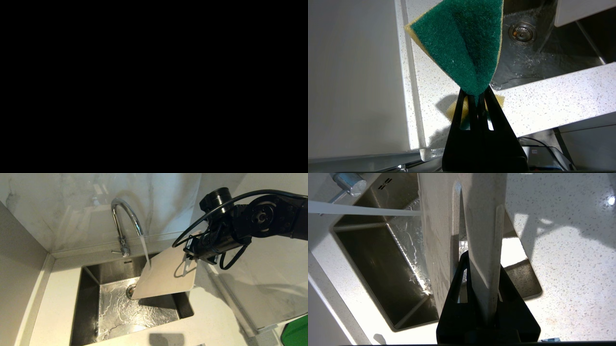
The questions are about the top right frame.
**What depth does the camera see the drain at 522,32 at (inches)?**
~26 in.

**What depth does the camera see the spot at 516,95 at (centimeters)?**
~33 cm.

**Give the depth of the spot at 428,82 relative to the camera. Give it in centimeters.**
~35 cm.

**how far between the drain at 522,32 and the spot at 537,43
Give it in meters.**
~0.08 m.

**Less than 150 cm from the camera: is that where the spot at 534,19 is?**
Yep.

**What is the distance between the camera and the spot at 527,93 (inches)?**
~13 in.

